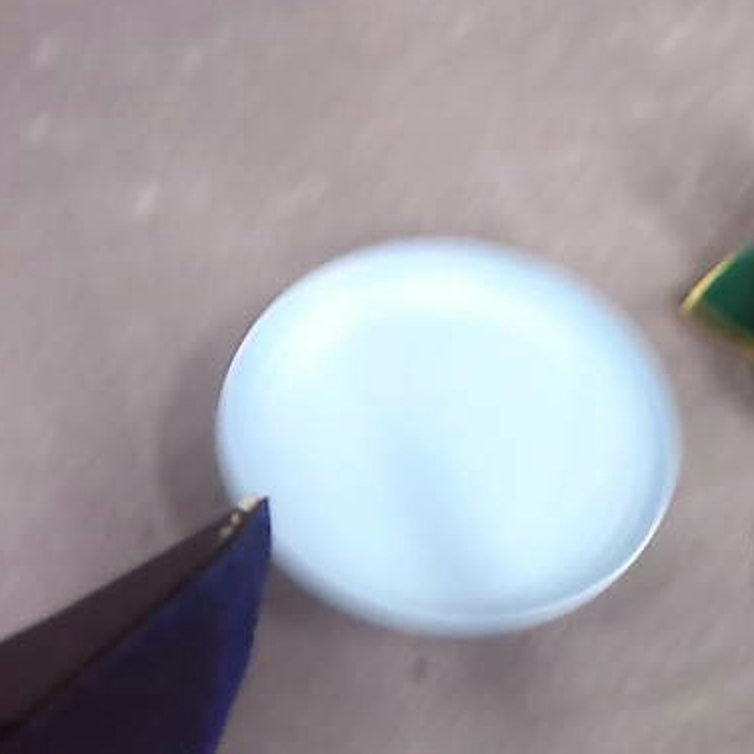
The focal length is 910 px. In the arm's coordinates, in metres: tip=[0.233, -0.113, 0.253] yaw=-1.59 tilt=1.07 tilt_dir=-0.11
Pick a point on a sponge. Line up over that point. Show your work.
Sponge: pixel (747, 301)
Where the gripper would land: below the image
Error right in the image ≈ 0.150 m
Error up in the image ≈ 0.259 m
Image right, in the arm's axes = (cos(yaw), sin(yaw)) = (cos(-1.59), sin(-1.59)) = (-0.019, -1.000)
Image up, in the arm's axes = (-sin(yaw), cos(yaw)) = (1.000, -0.019)
Move = error right × image right + error up × image up = 0.150 × (-0.019, -1.000) + 0.259 × (1.000, -0.019) = (0.256, -0.155) m
Target = tip + move = (0.233, -0.113) + (0.256, -0.155) = (0.489, -0.268) m
Distance to move = √(0.256² + (-0.155)²) = 0.299 m
Lined up to begin with (within 0.02 m)? 0.299 ≥ 0.02, so no
